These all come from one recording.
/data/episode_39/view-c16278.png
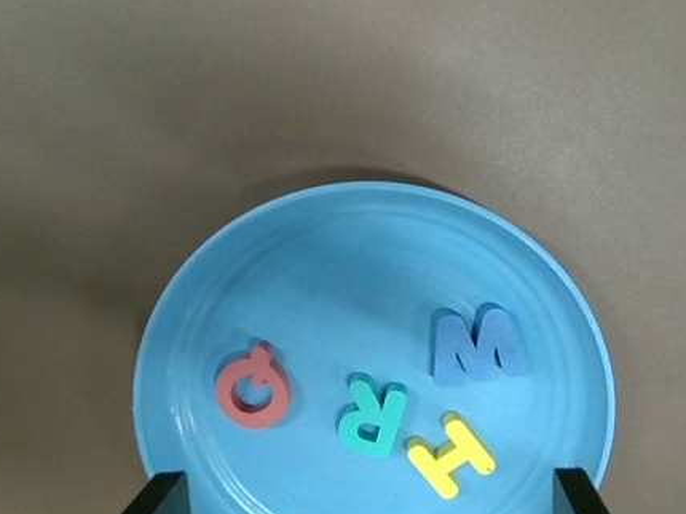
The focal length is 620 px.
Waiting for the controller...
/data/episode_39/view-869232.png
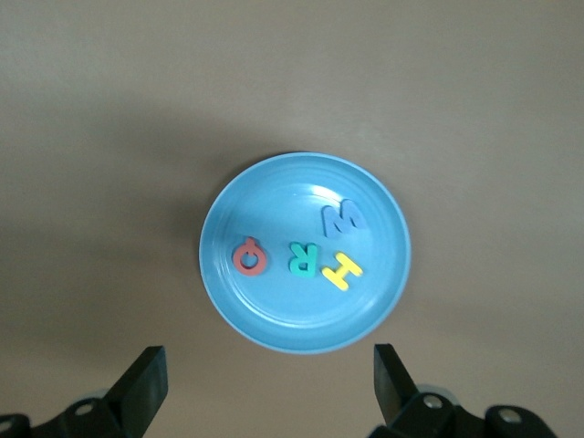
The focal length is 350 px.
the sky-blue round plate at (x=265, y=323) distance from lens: 35.3 cm
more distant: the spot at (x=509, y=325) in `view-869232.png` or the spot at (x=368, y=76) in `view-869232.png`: the spot at (x=509, y=325) in `view-869232.png`
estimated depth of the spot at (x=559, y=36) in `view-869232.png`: 31.1 cm
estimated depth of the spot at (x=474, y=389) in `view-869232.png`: 38.7 cm
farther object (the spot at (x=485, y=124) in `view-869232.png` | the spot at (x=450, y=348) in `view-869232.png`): the spot at (x=450, y=348) in `view-869232.png`
